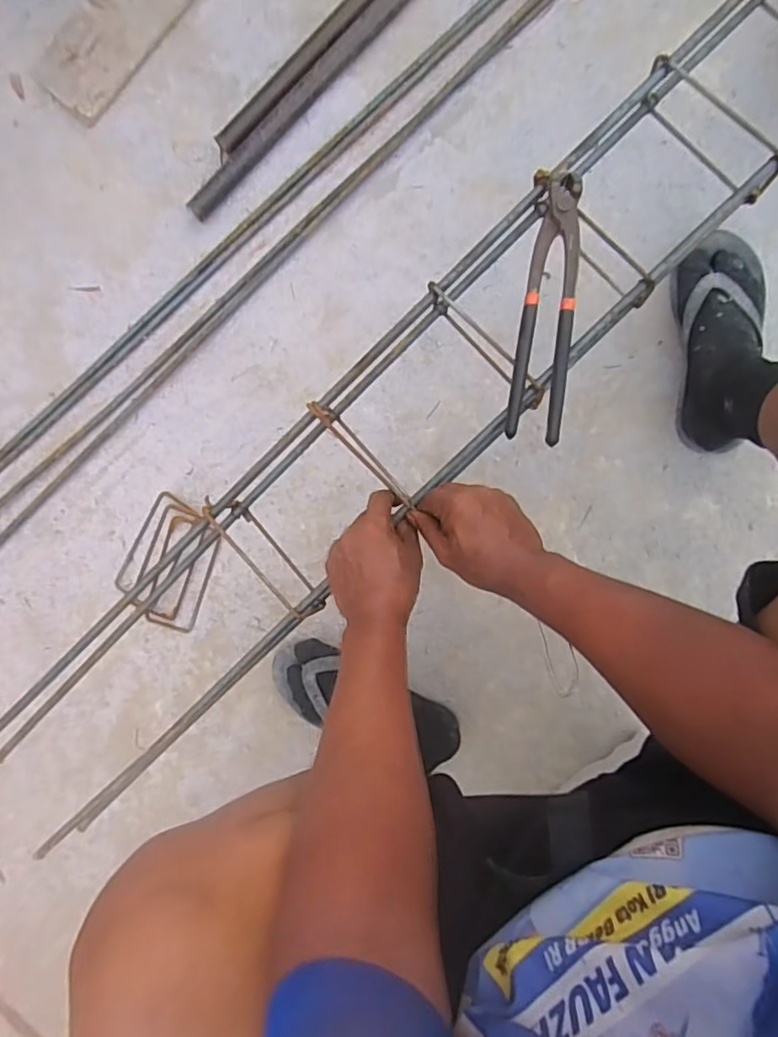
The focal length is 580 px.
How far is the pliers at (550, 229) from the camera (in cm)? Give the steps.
Edges: (579, 180), (545, 440)
Actual span parallel to the image plane ~ 22.3 cm
Span in pixels = sqrt((579 - 545)**2 + (440 - 180)**2) = 262 px
Distance = focal length * actual span / span in pixels = 580 * 22.3 / 262 = 49.4 cm
